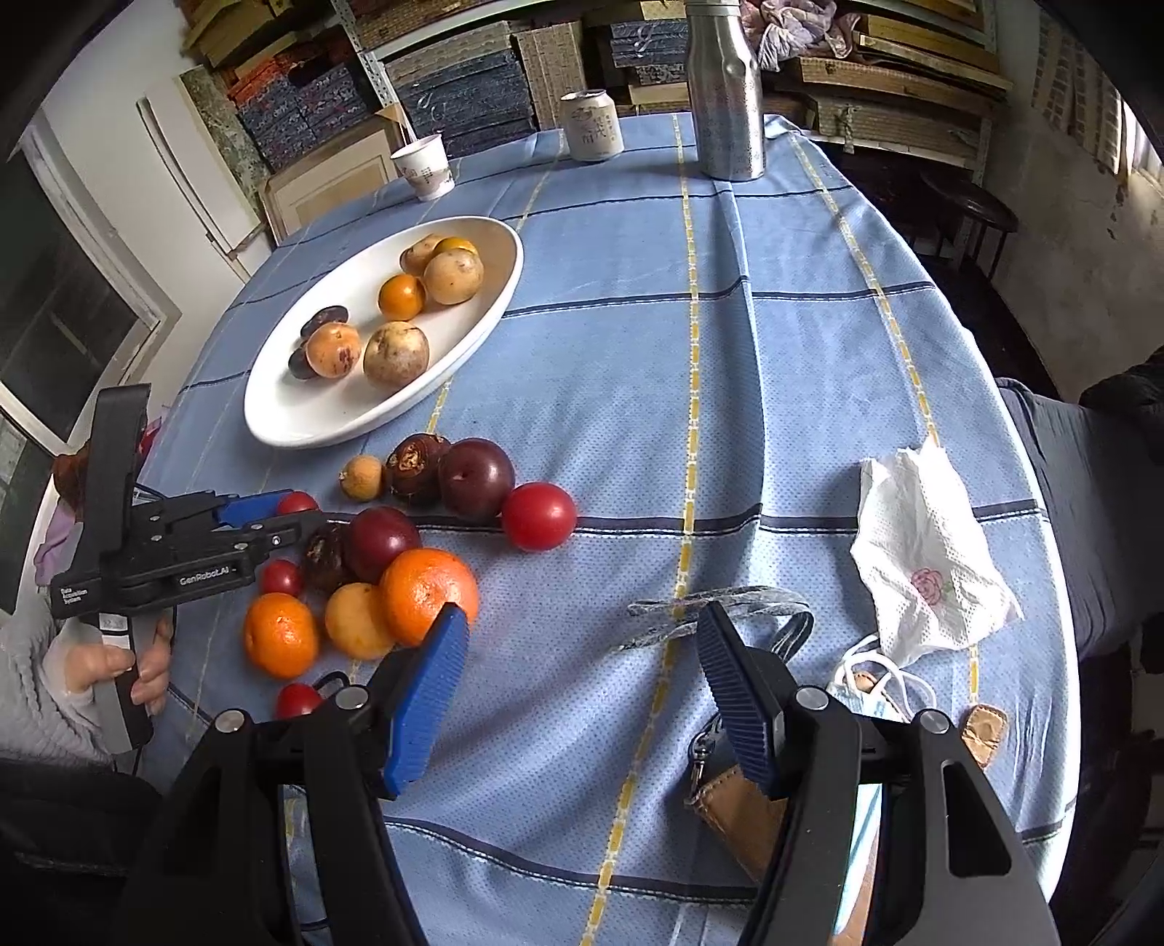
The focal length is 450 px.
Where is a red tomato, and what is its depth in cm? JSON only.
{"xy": [539, 514], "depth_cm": 19.0}
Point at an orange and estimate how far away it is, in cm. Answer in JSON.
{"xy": [422, 579], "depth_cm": 17.6}
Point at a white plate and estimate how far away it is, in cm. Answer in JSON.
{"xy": [284, 412], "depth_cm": 29.4}
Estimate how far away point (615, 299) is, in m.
0.284
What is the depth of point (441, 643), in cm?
9.7
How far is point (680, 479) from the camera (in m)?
0.211
